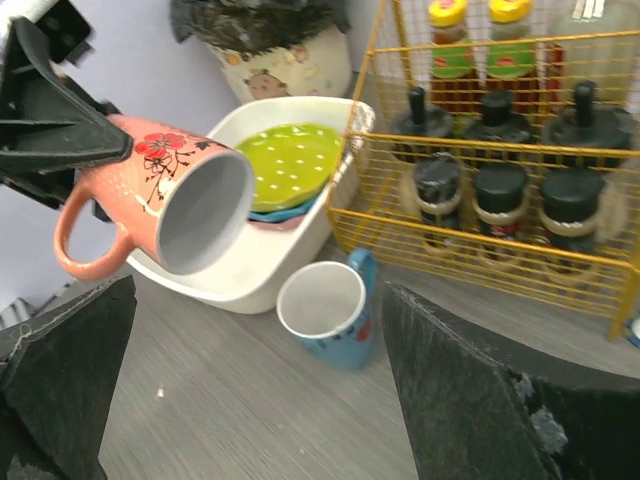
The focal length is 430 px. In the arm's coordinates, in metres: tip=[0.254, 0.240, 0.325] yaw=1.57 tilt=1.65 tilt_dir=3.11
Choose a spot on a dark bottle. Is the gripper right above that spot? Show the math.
Dark bottle: pixel (501, 125)
Spot straight below the gripper: below the image
Error right in the image ≈ 0.162 m
Error up in the image ≈ 0.237 m
Image right, in the arm's axes = (cos(yaw), sin(yaw)) = (cos(1.57), sin(1.57)) = (0.001, 1.000)
Image up, in the arm's axes = (-sin(yaw), cos(yaw)) = (-1.000, 0.001)
Move = error right × image right + error up × image up = 0.162 × (0.001, 1.000) + 0.237 × (-1.000, 0.001) = (-0.237, 0.162) m
Target = tip + move = (0.254, 0.240) + (-0.237, 0.162) = (0.017, 0.402) m
Distance to move = √((-0.237)² + 0.162²) = 0.287 m
Lined up (within 0.02 m)? 0.287 ≥ 0.02, so no
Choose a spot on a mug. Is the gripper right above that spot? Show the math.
Mug: pixel (189, 215)
Spot straight below the gripper: below the image
Error right in the image ≈ -0.064 m
Error up in the image ≈ 0.106 m
Image right, in the arm's axes = (cos(yaw), sin(yaw)) = (cos(1.57), sin(1.57)) = (0.001, 1.000)
Image up, in the arm's axes = (-sin(yaw), cos(yaw)) = (-1.000, 0.001)
Move = error right × image right + error up × image up = -0.064 × (0.001, 1.000) + 0.106 × (-1.000, 0.001) = (-0.106, -0.064) m
Target = tip + move = (0.254, 0.240) + (-0.106, -0.064) = (0.148, 0.176) m
Distance to move = √((-0.106)² + (-0.064)²) = 0.124 m
Lined up (within 0.02 m)? 0.124 ≥ 0.02, so no
